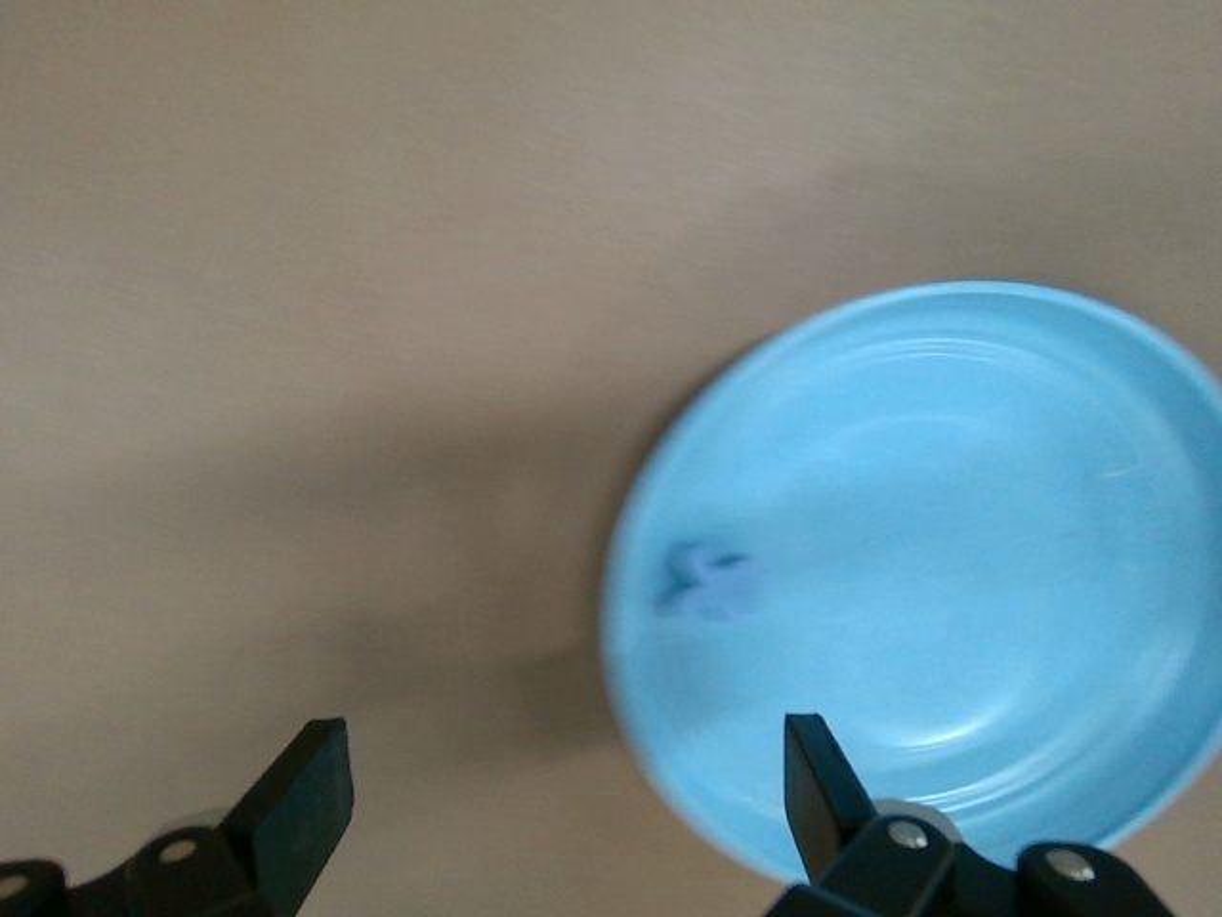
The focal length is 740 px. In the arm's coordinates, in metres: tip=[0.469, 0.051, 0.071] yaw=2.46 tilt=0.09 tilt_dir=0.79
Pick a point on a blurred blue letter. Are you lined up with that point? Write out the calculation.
Blurred blue letter: pixel (703, 579)
Spot straight below the gripper: (581, 595)
Gap right in the picture ≈ 0.039 m
Gap up in the picture ≈ 0.008 m
Picture right, in the arm's axes = (cos(yaw), sin(yaw)) = (cos(2.46), sin(2.46)) = (-0.777, 0.630)
Picture up, in the arm's axes = (-sin(yaw), cos(yaw)) = (-0.630, -0.777)
Move = gap right × picture right + gap up × picture up = 0.039 × (-0.777, 0.630) + 0.008 × (-0.630, -0.777) = (-0.035, 0.018) m
New position = tip + move = (0.469, 0.051) + (-0.035, 0.018) = (0.434, 0.069) m
Length of the move = √((-0.035)² + 0.018²) = 0.039 m
Lined up (within 0.02 m)? 0.039 ≥ 0.02, so no
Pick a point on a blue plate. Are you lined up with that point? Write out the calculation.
Blue plate: pixel (955, 478)
Spot straight below the gripper: (581, 595)
Gap right in the picture ≈ 0.118 m
Gap up in the picture ≈ 0.038 m
Picture right, in the arm's axes = (cos(yaw), sin(yaw)) = (cos(2.46), sin(2.46)) = (-0.777, 0.630)
Picture up, in the arm's axes = (-sin(yaw), cos(yaw)) = (-0.630, -0.777)
Move = gap right × picture right + gap up × picture up = 0.118 × (-0.777, 0.630) + 0.038 × (-0.630, -0.777) = (-0.116, 0.045) m
New position = tip + move = (0.469, 0.051) + (-0.116, 0.045) = (0.353, 0.096) m
Length of the move = √((-0.116)² + 0.045²) = 0.124 m
Lined up (within 0.02 m)? 0.124 ≥ 0.02, so no
